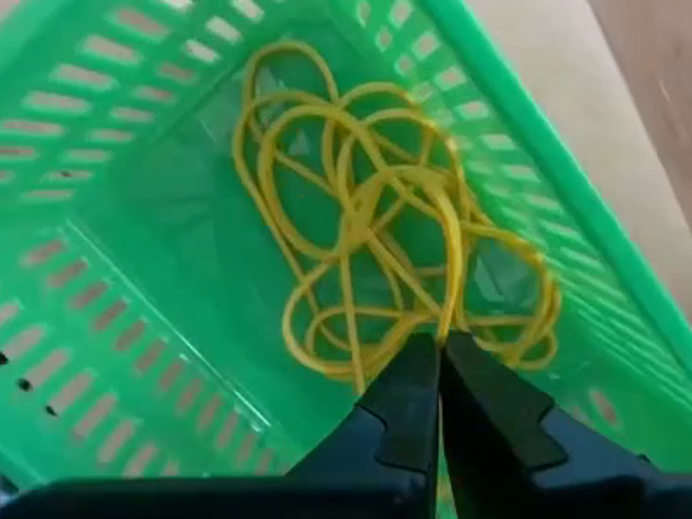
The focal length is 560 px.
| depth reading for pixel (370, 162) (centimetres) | 13.7 |
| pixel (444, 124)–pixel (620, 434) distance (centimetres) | 8.8 |
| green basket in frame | yes |
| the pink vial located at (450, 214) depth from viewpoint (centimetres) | not in the image |
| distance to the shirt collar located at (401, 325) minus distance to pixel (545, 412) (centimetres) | not in this picture |
